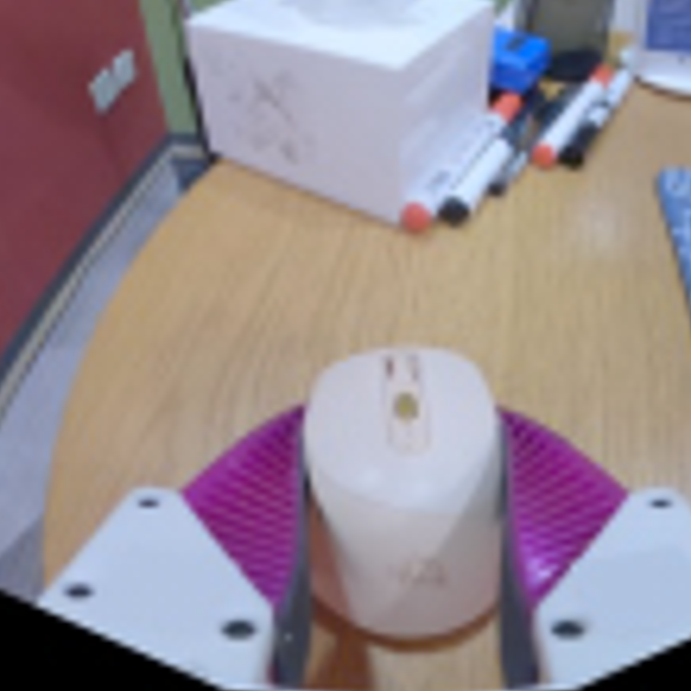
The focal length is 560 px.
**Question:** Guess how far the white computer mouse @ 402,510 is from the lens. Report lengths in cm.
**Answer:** Maybe 12.5 cm.

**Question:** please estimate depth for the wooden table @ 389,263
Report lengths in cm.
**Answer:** 27.3 cm or so.

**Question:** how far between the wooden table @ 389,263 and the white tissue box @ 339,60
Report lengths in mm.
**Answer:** About 102 mm, straight-line.

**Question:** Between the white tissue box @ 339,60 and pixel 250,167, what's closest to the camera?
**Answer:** The white tissue box @ 339,60, I think.

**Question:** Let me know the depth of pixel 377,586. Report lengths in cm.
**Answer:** 14.1 cm, roughly.

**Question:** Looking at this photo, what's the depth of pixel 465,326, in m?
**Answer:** It's roughly 0.247 m from the lens.

